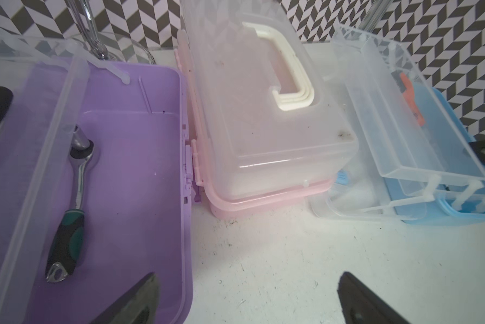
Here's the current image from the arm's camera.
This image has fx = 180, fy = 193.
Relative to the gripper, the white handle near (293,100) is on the right.
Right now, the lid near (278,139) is 11.1 centimeters from the gripper tips.
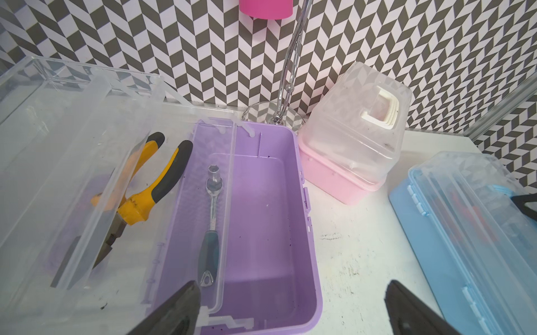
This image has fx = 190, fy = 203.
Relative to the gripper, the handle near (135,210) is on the left.
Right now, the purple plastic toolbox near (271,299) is 18.1 centimeters from the gripper tips.
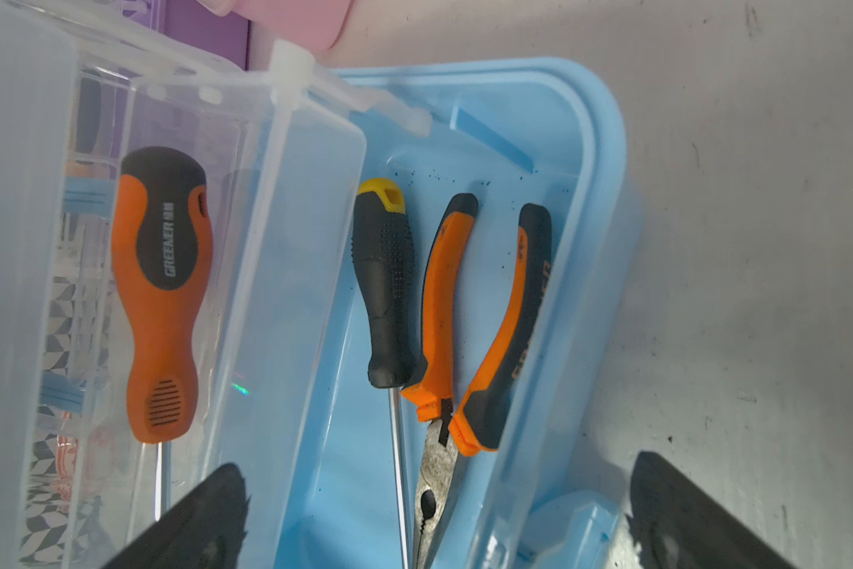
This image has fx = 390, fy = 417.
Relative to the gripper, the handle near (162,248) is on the left.
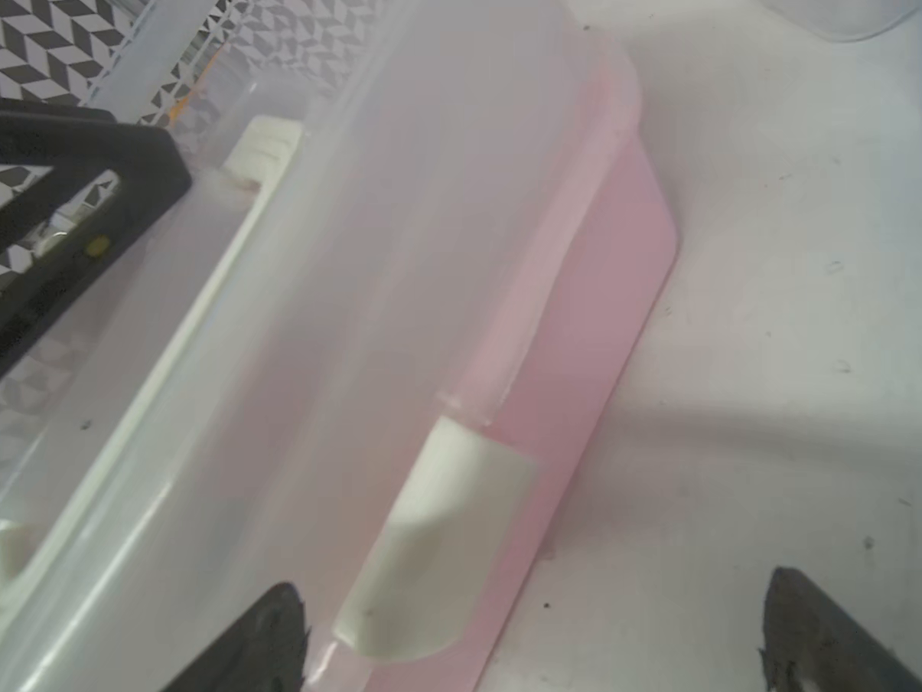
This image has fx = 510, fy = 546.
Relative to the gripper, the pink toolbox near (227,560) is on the left.
